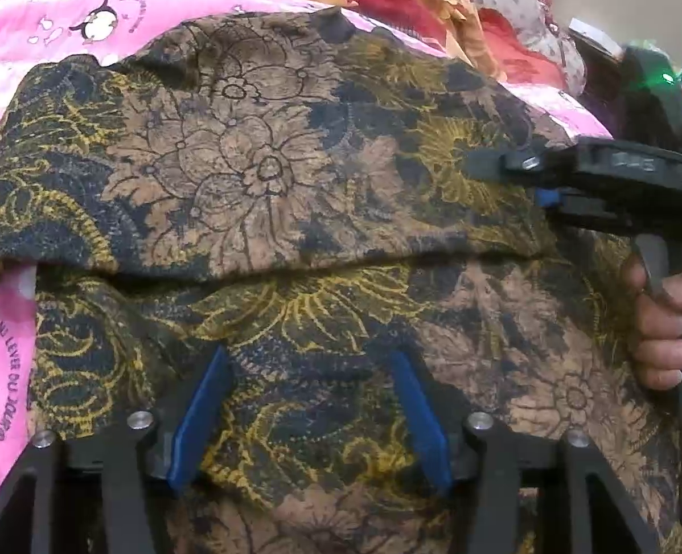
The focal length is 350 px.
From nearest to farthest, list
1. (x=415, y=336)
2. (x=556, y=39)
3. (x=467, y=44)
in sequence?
(x=415, y=336) < (x=467, y=44) < (x=556, y=39)

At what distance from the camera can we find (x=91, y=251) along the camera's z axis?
9.8 cm

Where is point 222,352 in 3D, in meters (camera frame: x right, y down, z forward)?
(-0.037, 0.024, 0.104)

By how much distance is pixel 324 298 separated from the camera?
0.14 meters

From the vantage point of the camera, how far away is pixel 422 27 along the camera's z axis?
602mm

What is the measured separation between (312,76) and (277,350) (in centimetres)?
19.3

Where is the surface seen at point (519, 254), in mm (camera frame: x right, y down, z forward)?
(107, -12, 191)

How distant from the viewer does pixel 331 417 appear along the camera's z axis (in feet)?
0.35

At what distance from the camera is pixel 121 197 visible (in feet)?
0.38

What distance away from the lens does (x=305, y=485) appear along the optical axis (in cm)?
9.0

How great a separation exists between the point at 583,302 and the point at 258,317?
0.650ft

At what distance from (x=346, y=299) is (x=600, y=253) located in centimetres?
23.0

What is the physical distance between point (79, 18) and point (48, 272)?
257 millimetres

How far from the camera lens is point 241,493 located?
0.08m

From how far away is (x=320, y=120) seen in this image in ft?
0.66

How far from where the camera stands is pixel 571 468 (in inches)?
2.28

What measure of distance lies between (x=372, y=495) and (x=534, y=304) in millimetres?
133

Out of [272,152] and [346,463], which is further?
[272,152]

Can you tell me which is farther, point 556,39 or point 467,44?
point 556,39

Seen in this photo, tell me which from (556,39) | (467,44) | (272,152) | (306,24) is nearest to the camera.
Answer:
(272,152)

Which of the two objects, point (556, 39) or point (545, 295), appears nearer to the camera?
point (545, 295)

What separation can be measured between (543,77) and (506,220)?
0.85 meters

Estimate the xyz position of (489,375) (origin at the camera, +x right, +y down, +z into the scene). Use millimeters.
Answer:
(63, 41, 134)
